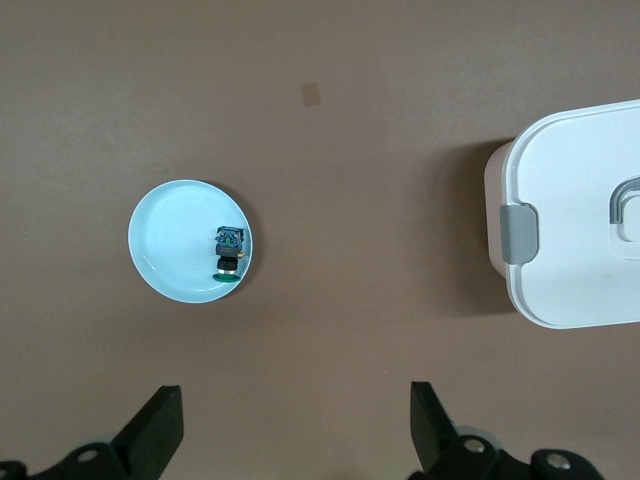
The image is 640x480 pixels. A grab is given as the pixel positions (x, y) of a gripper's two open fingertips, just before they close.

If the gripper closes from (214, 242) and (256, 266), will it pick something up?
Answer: Yes

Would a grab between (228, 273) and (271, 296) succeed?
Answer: No

